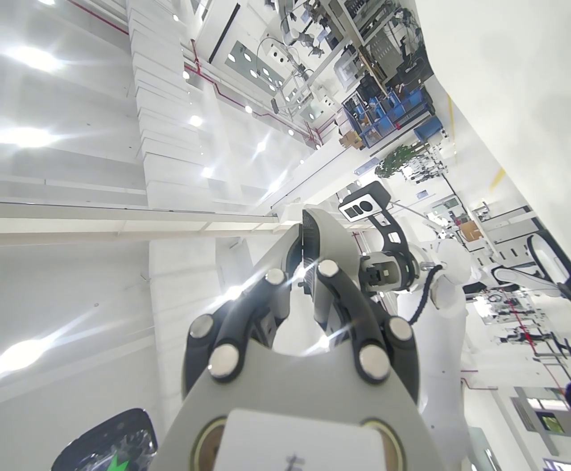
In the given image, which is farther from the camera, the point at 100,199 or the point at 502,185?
the point at 100,199

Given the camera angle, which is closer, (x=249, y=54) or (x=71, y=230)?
(x=71, y=230)

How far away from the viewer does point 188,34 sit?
16.713 feet

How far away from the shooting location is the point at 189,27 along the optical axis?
4.970 metres

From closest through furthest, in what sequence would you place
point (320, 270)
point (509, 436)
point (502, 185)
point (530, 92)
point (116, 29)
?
point (320, 270) → point (530, 92) → point (502, 185) → point (116, 29) → point (509, 436)

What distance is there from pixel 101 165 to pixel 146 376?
161.71 inches

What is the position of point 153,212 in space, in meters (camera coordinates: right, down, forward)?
(-3.009, -0.165, 3.992)

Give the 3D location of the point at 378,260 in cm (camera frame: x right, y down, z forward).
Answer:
(9.6, 5.1, 25.3)

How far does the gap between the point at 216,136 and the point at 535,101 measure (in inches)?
245.14

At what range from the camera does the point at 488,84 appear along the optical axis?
26.4 cm

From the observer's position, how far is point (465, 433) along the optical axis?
347 millimetres

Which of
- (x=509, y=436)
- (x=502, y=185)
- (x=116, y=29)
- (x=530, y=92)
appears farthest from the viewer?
(x=509, y=436)

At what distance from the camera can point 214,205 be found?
208.34 inches

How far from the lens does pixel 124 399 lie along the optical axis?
11.149 ft

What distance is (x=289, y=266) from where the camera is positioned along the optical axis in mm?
102

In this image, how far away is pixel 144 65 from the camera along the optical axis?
4192 mm

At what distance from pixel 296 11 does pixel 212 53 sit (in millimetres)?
3196

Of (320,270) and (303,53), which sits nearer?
(320,270)

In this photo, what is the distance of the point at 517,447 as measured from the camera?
5143 mm

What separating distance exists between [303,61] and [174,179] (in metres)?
3.646

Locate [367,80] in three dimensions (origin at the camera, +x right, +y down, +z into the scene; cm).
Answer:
(130.4, -280.9, 399.8)

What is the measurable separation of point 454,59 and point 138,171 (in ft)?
17.787

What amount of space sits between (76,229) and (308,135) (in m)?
6.650
